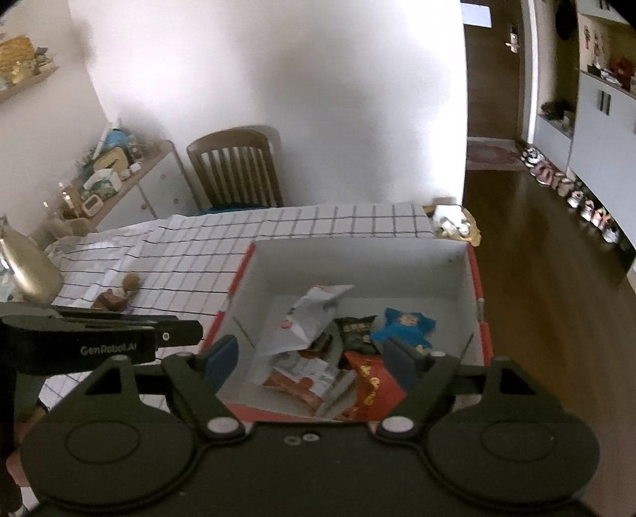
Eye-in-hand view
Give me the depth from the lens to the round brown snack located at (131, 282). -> It's 53.1 centimeters away.
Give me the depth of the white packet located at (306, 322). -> It's 34.4 centimeters away.
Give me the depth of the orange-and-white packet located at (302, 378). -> It's 32.0 centimeters away.
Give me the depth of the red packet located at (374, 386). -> It's 25.9 centimeters away.
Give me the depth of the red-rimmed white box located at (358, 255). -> It's 37.0 centimeters away.
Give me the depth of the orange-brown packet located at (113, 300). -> It's 48.0 centimeters away.
